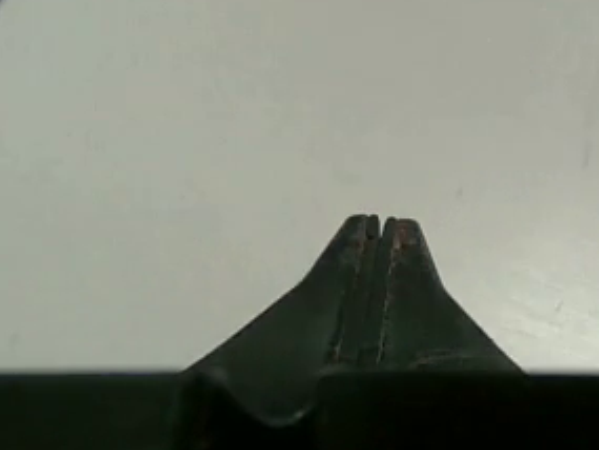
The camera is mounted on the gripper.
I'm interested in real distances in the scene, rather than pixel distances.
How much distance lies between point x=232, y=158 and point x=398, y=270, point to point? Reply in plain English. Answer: roughly 33.7 centimeters
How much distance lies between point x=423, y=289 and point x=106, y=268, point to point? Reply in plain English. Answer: roughly 35.7 centimeters
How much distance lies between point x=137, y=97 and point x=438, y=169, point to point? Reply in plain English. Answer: roughly 18.0 centimeters
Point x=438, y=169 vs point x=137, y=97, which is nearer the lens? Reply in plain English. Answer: Pretty sure it's point x=438, y=169.
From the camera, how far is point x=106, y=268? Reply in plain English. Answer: That's 44.5 centimeters.
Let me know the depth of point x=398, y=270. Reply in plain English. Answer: It's 11.4 centimeters away.
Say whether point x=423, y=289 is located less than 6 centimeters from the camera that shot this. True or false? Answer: false
